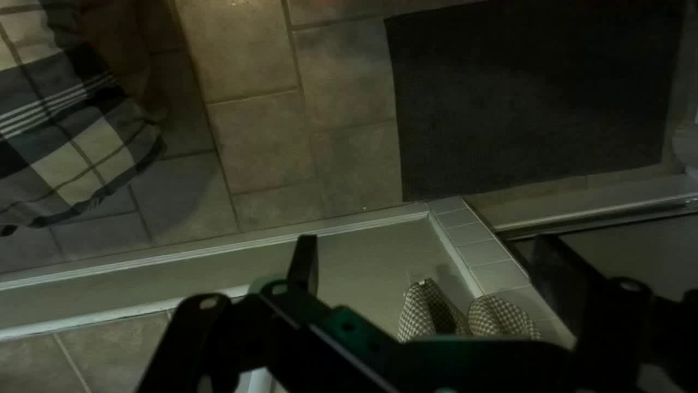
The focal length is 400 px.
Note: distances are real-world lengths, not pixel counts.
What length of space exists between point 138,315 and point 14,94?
58.3cm

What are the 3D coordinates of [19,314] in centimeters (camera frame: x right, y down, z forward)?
(-92.7, 32.4, 112.3)

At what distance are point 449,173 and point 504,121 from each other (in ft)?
0.769

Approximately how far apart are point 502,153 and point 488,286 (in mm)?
578

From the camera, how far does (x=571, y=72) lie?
3.985 ft

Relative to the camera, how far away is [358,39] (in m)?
1.140

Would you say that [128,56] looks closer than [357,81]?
Yes

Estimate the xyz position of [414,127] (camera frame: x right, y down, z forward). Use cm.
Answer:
(19.9, -22.5, 125.8)

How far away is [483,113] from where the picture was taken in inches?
49.27

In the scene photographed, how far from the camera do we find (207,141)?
48.63 inches

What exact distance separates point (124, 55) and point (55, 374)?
0.876 meters

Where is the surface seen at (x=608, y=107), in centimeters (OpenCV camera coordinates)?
(81.9, -29.2, 127.3)

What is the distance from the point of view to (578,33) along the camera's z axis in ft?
3.819

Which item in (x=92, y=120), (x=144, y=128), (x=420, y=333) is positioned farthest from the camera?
(x=144, y=128)

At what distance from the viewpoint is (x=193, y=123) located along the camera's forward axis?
3.966 ft

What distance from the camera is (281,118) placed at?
1.219 meters

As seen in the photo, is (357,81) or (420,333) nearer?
(420,333)

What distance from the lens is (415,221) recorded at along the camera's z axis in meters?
1.297

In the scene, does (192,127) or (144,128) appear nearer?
(144,128)

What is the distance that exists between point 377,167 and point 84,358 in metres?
0.990

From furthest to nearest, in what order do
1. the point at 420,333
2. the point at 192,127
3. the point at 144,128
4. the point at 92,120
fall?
the point at 192,127 > the point at 144,128 > the point at 92,120 > the point at 420,333

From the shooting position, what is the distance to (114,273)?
1.254m

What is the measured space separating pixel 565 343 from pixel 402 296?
351mm
